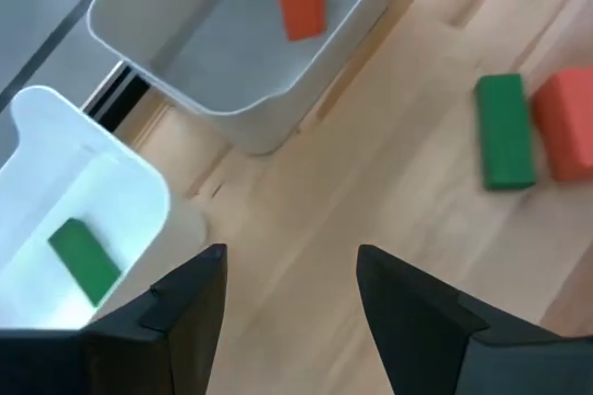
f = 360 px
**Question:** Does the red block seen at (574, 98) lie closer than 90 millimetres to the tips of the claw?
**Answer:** no

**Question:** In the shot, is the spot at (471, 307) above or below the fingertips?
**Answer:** below

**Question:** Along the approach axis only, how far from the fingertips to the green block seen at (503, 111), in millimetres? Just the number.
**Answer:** 131

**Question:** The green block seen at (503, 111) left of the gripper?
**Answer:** no

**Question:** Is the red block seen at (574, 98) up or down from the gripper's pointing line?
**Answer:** up

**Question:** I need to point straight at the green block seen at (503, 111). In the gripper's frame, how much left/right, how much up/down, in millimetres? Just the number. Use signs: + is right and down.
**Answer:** [138, -33]

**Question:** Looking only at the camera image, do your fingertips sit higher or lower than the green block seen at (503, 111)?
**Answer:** lower

